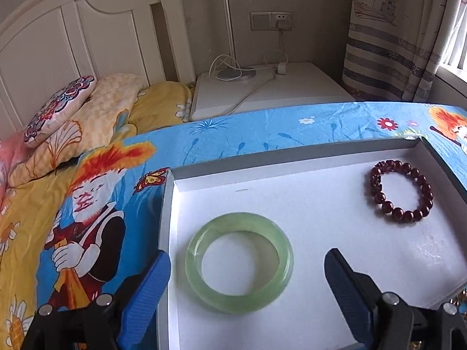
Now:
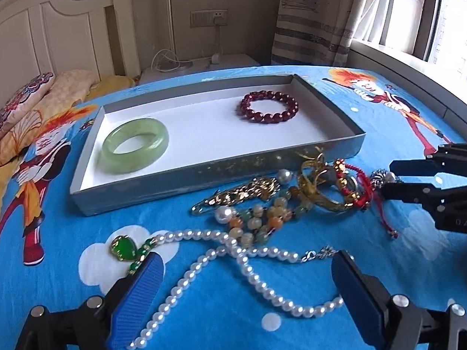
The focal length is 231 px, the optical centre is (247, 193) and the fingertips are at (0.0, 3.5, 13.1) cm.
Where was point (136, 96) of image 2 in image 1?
[223, 159]
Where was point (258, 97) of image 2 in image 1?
[386, 171]
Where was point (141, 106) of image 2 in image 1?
[230, 173]
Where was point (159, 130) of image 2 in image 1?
[276, 240]
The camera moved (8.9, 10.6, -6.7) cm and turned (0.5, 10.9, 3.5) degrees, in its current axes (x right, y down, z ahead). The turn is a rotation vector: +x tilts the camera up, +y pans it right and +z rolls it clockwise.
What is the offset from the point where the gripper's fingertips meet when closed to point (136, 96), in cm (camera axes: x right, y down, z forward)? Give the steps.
Same point in image 1: (223, 159)
Lens distortion: too large to triangulate
Estimated depth ≈ 26.9 cm
Right of the camera ≈ -15.3 cm
Down from the camera ≈ -13.4 cm
From the fingertips = (right, down, depth) − fingertips = (-15.3, -13.4, 26.9) − (0.0, 3.5, 13.1) = (-15.3, -16.9, 13.8) cm
Is that point where the fingertips would close? no
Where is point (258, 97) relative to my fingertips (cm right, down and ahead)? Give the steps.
Same point in image 1: (386, 171)
Lens distortion: too large to triangulate
Estimated depth ≈ 30.7 cm
Right of the camera ≈ 1.4 cm
Down from the camera ≈ -13.7 cm
From the fingertips = (right, down, depth) − fingertips = (1.4, -13.7, 30.7) − (0.0, 3.5, 13.1) = (1.4, -17.2, 17.6) cm
Is that point where the fingertips would close? no
